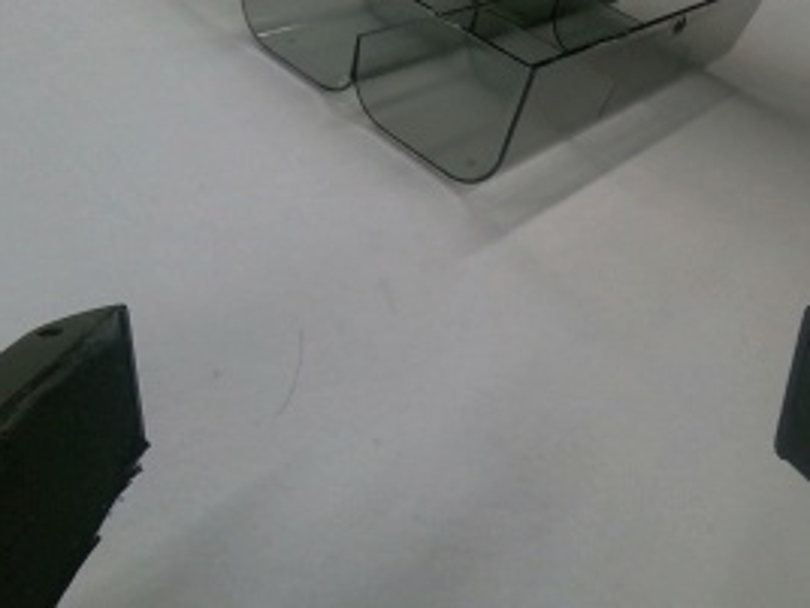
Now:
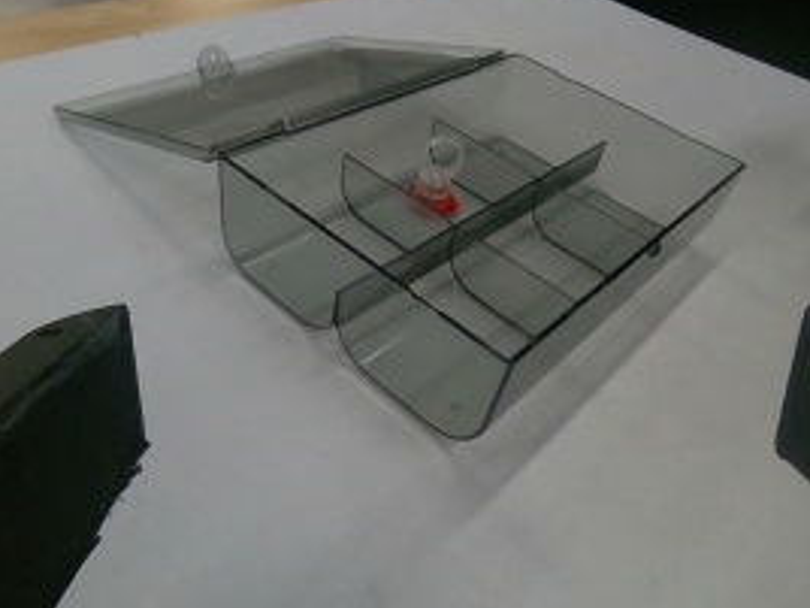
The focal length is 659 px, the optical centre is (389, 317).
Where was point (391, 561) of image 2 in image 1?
[403, 269]
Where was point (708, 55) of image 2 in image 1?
out of view
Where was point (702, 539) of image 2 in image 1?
[713, 287]
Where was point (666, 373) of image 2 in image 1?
[682, 164]
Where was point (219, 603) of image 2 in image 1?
[231, 281]
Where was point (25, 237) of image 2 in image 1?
out of view
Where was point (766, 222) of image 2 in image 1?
[789, 66]
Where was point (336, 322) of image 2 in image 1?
[355, 76]
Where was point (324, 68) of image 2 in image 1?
out of view
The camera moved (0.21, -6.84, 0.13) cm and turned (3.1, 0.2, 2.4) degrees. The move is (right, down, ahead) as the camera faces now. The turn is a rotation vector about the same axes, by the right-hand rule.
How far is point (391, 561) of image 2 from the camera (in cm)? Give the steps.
Match in image 1: (403, 269)
Lens distortion: small
With the camera's turn undone = (403, 269) rotated by (-3.1, -0.2, -2.4) degrees = (399, 304)
Parallax in y = 304 - 561 = -257 px
Pixels from centre = 304 - 317 = -13 px
Depth = (focal length * move down - pixels from centre * move ahead) / parallax = (659 * (-6.84) - (-13) * 0.13) / (-257) = (-4507.56 - (-1.69)) / (-257) = -4505.87 / (-257) = 17.5 cm
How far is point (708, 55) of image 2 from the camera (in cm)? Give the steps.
Match in image 1: out of view, so can't triangulate
Depth ≈ 50.5 cm
